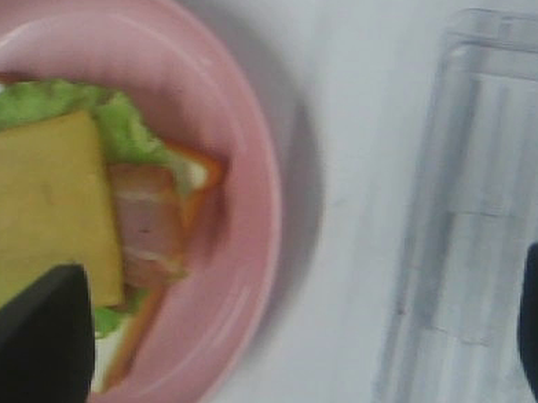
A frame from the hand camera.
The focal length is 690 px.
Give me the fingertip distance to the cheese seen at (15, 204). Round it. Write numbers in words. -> eight inches
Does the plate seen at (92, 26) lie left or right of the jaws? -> left
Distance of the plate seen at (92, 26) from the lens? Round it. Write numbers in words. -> twelve inches
